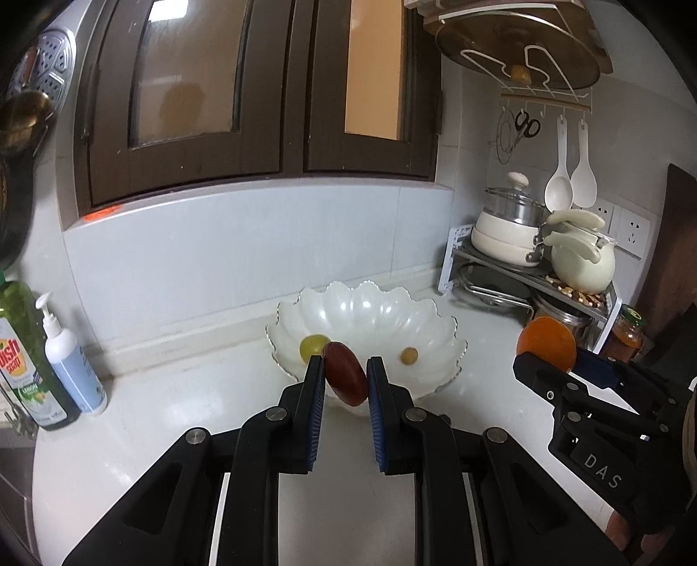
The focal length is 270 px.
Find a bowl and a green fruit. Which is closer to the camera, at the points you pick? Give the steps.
Bowl: pixel (376, 321), depth: about 48.3 cm
Green fruit: pixel (310, 346), depth: about 36.8 cm
Depths: 36.8 < 48.3
Closer: green fruit
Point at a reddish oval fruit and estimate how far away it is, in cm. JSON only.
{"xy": [344, 374], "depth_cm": 11.7}
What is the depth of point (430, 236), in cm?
60.6
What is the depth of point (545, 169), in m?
0.421
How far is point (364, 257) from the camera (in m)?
0.526
